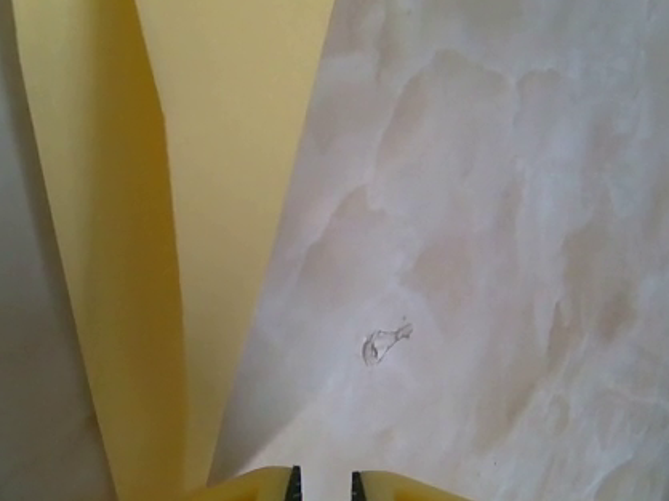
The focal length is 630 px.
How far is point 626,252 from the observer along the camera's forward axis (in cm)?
20.1

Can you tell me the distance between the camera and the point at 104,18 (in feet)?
0.231

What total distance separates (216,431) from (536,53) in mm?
106

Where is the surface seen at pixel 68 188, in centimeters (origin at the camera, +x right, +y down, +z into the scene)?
(-3.0, -0.7, 7.1)

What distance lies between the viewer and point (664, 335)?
9.66 inches

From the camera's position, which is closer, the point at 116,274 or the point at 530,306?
the point at 116,274

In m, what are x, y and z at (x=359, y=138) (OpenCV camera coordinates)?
(0.004, -0.019, 0.105)

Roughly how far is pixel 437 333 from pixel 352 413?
0.027 meters

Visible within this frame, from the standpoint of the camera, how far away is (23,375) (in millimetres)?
72

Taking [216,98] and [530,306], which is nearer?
[216,98]

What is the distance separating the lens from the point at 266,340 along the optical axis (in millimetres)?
98

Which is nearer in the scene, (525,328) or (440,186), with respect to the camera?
(440,186)

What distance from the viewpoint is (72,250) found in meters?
0.073

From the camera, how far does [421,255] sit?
0.123m

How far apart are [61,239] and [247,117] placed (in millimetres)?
29

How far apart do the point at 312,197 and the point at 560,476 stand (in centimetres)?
14.4

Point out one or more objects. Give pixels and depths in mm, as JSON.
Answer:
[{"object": "folded paper", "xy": [205, 120], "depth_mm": 81}]

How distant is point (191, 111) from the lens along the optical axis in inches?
3.11
